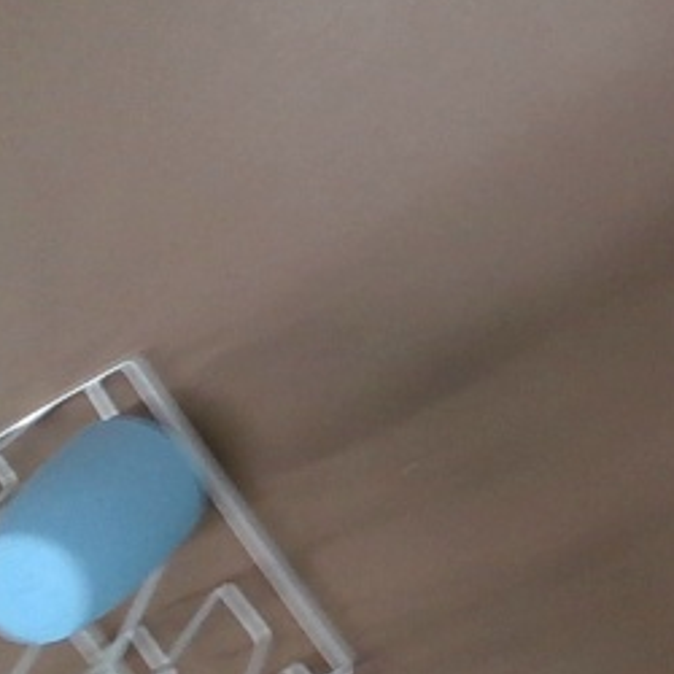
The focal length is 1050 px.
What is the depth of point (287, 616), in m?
0.607
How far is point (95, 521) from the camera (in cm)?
46.0
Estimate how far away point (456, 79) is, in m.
0.516
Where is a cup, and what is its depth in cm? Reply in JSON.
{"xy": [87, 532], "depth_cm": 45.1}
